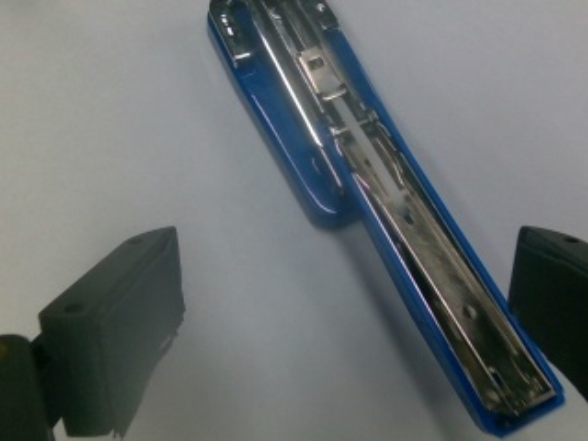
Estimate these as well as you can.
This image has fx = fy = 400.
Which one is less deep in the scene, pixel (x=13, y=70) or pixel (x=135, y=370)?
Pixel (x=135, y=370)
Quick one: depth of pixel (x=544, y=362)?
4.2 inches
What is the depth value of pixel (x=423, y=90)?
7.2 inches
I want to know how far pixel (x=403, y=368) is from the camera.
5.6 inches
